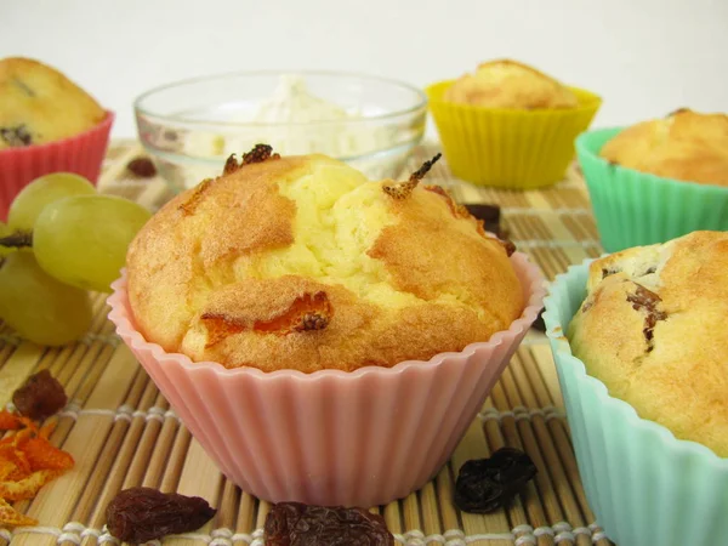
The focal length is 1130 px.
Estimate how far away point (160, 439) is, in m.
0.214
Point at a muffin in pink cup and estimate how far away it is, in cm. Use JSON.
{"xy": [324, 325], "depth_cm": 18.3}
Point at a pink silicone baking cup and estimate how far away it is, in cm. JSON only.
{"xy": [330, 413], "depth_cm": 18.5}
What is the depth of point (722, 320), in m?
0.180
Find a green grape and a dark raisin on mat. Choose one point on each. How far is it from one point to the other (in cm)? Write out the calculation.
Green grape: pixel (86, 238), depth ≈ 22.6 cm
Dark raisin on mat: pixel (154, 515), depth ≈ 18.8 cm
Difference in the image plane ≈ 5.2 cm
Depth difference = 22.6 − 18.8 = 3.8 cm
Straight-line distance = √(difference in the image plane² + depth difference²) = √(5.2² + 3.8²) = 6.4 cm
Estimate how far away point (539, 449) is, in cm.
21.1
